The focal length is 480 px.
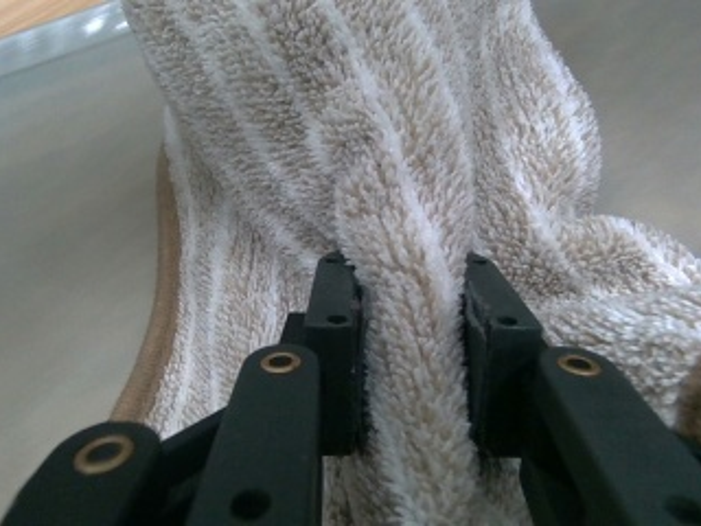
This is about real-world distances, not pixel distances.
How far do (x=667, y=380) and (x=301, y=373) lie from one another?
56 millimetres

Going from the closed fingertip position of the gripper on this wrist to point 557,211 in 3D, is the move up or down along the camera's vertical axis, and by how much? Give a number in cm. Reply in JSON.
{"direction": "up", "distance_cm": 1.9}

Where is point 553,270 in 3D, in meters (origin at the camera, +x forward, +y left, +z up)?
(0.094, -0.040, -0.002)

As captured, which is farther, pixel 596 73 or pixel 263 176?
pixel 596 73

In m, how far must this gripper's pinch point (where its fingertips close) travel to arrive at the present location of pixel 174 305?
0.060

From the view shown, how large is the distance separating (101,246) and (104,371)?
49 millimetres

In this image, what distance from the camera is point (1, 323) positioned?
0.145 meters

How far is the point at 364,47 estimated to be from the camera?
0.294 ft

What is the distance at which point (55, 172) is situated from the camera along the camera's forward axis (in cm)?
18.4

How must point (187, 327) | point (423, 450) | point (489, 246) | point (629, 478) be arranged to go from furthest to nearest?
point (187, 327)
point (489, 246)
point (423, 450)
point (629, 478)

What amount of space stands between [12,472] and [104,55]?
0.632ft

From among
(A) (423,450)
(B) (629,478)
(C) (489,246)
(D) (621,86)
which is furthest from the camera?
(D) (621,86)

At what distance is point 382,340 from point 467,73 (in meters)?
0.063

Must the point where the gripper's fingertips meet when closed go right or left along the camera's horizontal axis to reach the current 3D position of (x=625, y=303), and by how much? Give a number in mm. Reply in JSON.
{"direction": "right", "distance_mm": 38}

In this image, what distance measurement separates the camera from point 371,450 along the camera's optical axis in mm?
80

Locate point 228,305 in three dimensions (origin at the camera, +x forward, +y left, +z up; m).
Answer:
(0.119, 0.030, -0.011)

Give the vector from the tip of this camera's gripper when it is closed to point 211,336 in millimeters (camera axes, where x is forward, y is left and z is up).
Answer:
(3, 45, -10)

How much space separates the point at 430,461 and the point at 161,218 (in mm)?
119

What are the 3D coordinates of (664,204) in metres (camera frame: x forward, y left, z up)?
(0.125, -0.084, 0.015)

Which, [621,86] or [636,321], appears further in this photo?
[621,86]

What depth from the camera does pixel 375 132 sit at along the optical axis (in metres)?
0.088

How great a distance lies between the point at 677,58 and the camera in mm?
155

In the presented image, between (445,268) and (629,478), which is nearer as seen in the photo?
(629,478)

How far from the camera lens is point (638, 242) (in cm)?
9.1

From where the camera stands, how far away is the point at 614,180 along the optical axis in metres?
0.133

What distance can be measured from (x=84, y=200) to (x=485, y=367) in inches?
6.20

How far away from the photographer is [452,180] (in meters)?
0.089
